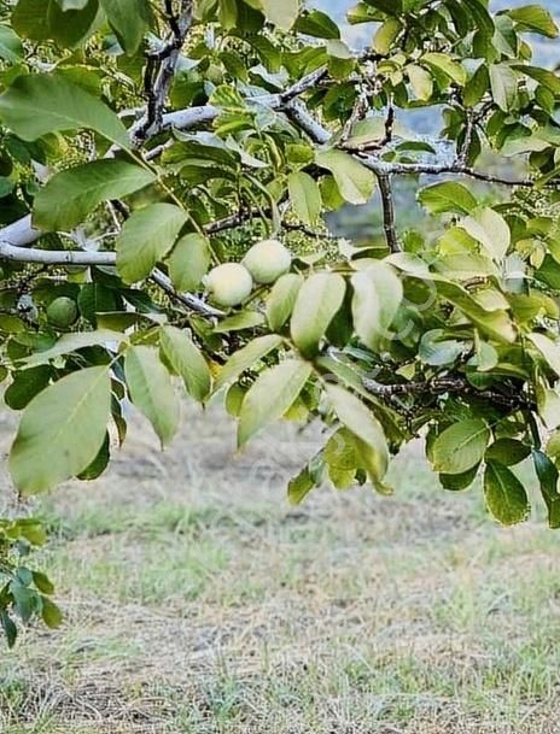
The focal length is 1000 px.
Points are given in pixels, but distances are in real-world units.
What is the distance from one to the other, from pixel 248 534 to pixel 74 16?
11.8 ft

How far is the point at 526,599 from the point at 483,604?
170 mm

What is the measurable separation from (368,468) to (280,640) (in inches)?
98.9

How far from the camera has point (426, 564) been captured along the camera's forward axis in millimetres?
3732

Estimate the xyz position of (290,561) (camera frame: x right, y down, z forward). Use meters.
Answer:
(0.04, 0.75, 3.80)

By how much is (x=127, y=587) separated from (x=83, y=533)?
0.70 metres

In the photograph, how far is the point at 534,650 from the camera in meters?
2.85

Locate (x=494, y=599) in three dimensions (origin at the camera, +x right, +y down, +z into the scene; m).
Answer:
(0.71, 0.78, 3.26)

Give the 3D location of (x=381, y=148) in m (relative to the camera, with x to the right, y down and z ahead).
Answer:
(0.12, -0.24, 1.13)

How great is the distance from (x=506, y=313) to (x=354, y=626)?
2521mm

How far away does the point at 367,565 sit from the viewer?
3736 mm

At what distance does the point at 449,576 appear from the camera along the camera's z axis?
356cm

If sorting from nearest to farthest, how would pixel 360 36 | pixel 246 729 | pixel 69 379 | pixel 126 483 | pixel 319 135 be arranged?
1. pixel 69 379
2. pixel 319 135
3. pixel 360 36
4. pixel 246 729
5. pixel 126 483

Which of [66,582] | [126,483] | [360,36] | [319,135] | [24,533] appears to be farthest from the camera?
[126,483]

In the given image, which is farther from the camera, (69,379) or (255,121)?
(255,121)

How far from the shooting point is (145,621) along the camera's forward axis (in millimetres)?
3222

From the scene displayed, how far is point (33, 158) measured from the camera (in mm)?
1171

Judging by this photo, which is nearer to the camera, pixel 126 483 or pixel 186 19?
pixel 186 19

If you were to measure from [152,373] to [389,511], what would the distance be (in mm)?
3984

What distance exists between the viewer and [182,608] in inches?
132

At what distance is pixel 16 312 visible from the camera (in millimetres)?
1213

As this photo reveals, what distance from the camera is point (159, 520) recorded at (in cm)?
433

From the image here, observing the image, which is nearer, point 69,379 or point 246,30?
point 69,379
